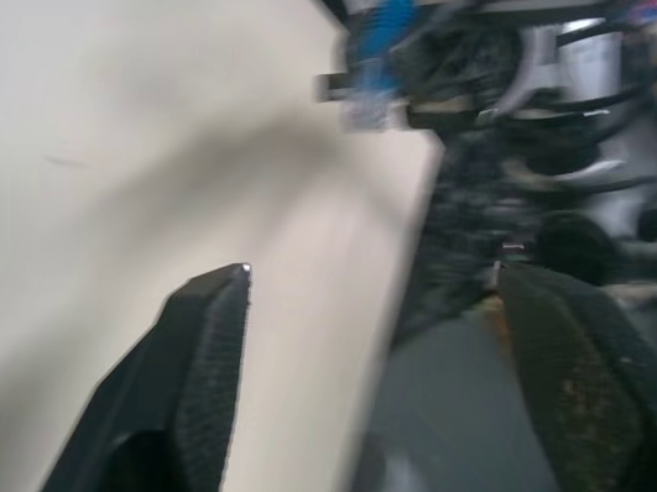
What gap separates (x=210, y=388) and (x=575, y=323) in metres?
0.054

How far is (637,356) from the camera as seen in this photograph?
0.063m

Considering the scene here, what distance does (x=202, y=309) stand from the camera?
7.5 cm

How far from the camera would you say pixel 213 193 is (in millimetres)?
246

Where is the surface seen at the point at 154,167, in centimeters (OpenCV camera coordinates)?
(-8.0, -3.6, 22.4)

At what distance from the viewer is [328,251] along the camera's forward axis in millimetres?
292

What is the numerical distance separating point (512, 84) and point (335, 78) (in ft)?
0.238

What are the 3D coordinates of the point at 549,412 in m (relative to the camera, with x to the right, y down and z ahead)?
(0.035, 0.026, 0.076)

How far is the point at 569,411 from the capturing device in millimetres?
71

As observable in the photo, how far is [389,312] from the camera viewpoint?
308 mm

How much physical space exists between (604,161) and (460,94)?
15.9cm

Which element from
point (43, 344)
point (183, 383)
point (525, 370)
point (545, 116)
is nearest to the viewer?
point (183, 383)

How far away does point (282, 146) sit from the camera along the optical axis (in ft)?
1.074

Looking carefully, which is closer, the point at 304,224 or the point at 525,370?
the point at 525,370

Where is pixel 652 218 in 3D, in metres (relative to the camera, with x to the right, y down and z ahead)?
(0.211, -0.018, 0.311)

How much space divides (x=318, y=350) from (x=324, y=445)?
4.5 cm

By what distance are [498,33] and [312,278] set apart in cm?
14.9

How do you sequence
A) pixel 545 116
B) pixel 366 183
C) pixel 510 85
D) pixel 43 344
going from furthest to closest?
pixel 366 183 > pixel 545 116 > pixel 510 85 > pixel 43 344

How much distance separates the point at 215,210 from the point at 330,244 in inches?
3.27

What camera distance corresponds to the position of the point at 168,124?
25.1cm

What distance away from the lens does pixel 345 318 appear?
267 mm

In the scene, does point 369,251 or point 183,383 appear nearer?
point 183,383

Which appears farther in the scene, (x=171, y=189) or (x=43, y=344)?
(x=171, y=189)
